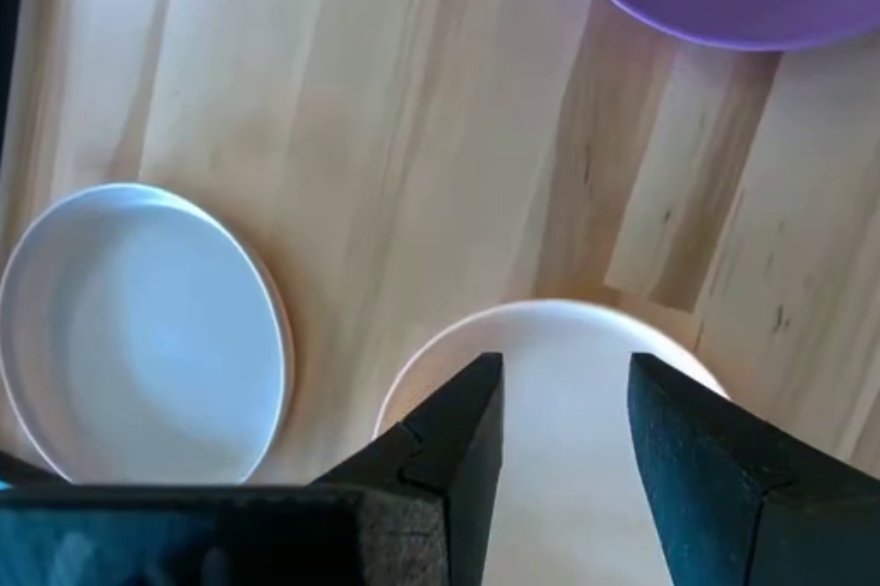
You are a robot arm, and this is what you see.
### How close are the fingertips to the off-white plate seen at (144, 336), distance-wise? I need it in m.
Roughly 0.316 m

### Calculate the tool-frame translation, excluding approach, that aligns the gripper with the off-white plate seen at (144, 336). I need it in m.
Left by 0.233 m, then down by 0.085 m

